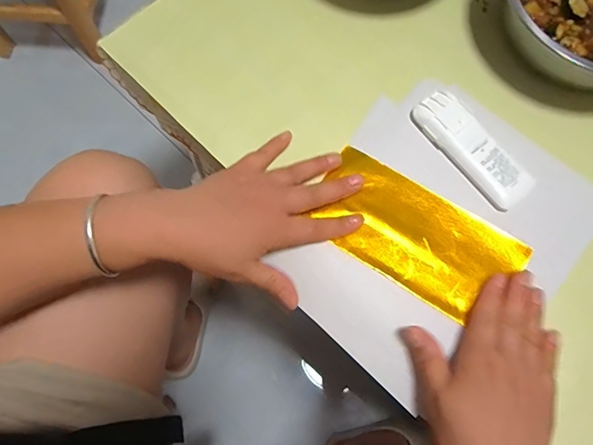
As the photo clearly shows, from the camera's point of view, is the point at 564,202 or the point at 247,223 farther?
the point at 564,202

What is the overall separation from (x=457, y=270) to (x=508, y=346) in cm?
7.2

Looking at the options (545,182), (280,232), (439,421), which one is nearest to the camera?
(439,421)

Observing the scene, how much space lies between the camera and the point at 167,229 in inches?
13.04

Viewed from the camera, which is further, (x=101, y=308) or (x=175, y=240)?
(x=101, y=308)

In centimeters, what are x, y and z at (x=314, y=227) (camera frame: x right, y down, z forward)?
(1.5, 0.4, 36.6)

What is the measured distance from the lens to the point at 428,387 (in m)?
0.327

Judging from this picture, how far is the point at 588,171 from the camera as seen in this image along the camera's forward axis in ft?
1.431

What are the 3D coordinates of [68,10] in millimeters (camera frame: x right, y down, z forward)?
(-458, -427, 884)

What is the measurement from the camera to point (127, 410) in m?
0.450

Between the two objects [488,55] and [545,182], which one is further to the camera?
[488,55]

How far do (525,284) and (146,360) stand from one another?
376 mm

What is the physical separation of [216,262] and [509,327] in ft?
0.776

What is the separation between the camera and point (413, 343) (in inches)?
13.41

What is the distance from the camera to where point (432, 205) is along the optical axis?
0.395 m

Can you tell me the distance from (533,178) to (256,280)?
265mm

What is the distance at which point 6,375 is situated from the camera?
38.8 cm

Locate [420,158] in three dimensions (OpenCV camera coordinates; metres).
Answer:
(0.118, -0.061, 0.421)

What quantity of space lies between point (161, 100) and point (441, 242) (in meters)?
0.296

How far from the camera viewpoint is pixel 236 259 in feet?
1.136

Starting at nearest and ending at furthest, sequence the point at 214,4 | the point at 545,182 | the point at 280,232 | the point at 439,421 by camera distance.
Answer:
the point at 439,421
the point at 280,232
the point at 545,182
the point at 214,4

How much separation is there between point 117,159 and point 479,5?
41.5 cm

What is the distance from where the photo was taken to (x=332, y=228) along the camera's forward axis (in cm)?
37.1
